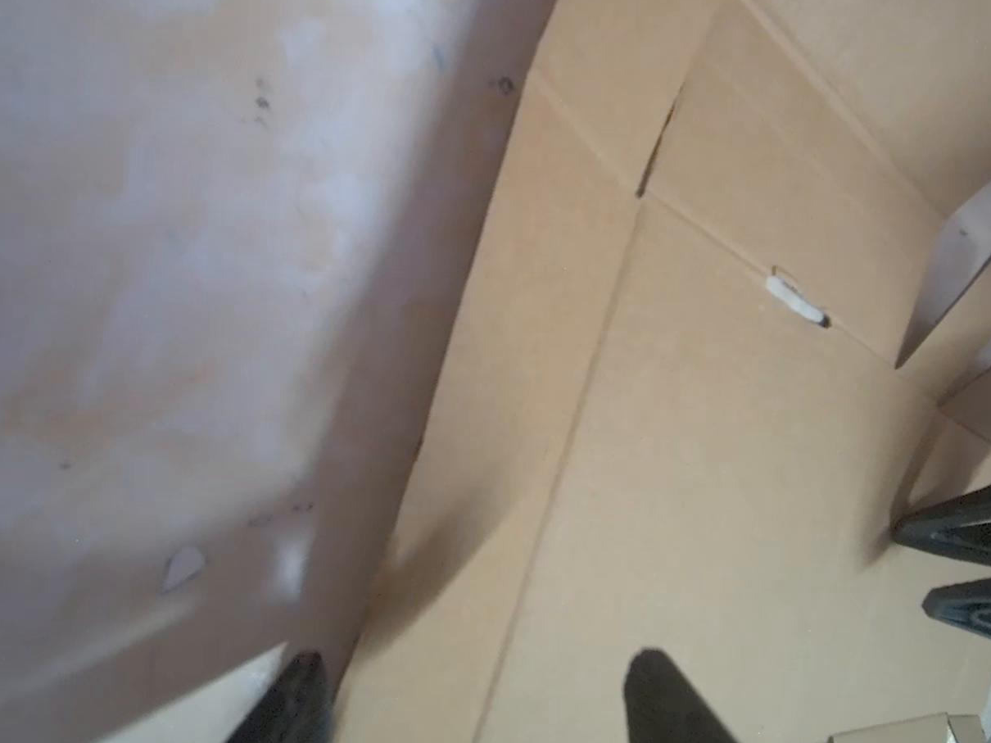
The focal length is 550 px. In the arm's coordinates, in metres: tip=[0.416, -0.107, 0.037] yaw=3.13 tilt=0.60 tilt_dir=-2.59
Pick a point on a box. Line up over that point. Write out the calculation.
Box: pixel (691, 426)
Going straight down, the gripper lands at: (416, 616)
Gap right in the picture ≈ 0.082 m
Gap up in the picture ≈ 0.027 m
Picture right, in the arm's axes = (cos(yaw), sin(yaw)) = (cos(3.13), sin(3.13)) = (-1.000, 0.012)
Picture up, in the arm's axes = (-sin(yaw), cos(yaw)) = (-0.012, -1.000)
Move = gap right · picture right + gap up · picture up = 0.082 · (-1.000, 0.012) + 0.027 · (-0.012, -1.000) = (-0.082, -0.026) m
New position = tip + move = (0.416, -0.107) + (-0.082, -0.026) = (0.334, -0.133) m
Distance to move = √((-0.082)² + (-0.026)²) = 0.086 m
Lined up before the move (within 0.02 m)? 0.086 ≥ 0.02, so no
